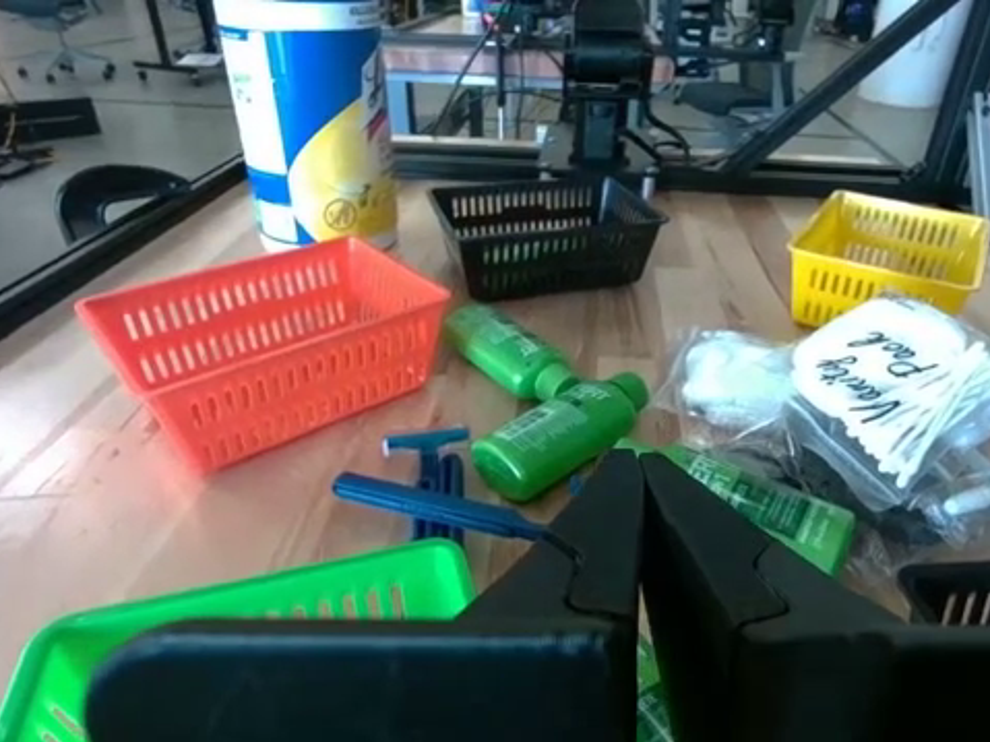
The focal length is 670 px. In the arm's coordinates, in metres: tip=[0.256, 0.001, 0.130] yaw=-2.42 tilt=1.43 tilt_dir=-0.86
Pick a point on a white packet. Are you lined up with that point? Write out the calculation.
White packet: at (891, 383)
Where the gripper would land, going straight down: below the picture
Offset right in the picture ~ 0.137 m
Offset up in the picture ~ 0.180 m
Picture right, in the arm's axes = (cos(yaw), sin(yaw)) = (cos(-2.42), sin(-2.42)) = (-0.751, -0.661)
Picture up, in the arm's axes = (-sin(yaw), cos(yaw)) = (0.661, -0.751)
Move = offset right * picture right + offset up * picture up = 0.137 * (-0.751, -0.661) + 0.180 * (0.661, -0.751) = (0.016, -0.226) m
Goal = tip + move = (0.256, 0.001) + (0.016, -0.226) = (0.272, -0.225) m
Length of the move = sqrt(0.016**2 + (-0.226)**2) = 0.227 m
Lined up (within 0.02 m)? 0.227 >= 0.02, so no
